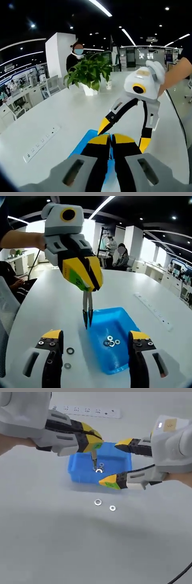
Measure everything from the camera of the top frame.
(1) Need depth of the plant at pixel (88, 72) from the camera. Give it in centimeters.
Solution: 56.2
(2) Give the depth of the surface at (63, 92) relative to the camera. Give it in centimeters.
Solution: 98.7
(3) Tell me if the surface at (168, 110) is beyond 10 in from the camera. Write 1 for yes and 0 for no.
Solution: 1
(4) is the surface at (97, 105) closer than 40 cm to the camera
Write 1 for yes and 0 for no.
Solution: 0
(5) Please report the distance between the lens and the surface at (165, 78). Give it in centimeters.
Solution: 12.0
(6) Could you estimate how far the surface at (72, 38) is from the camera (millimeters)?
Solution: 2919
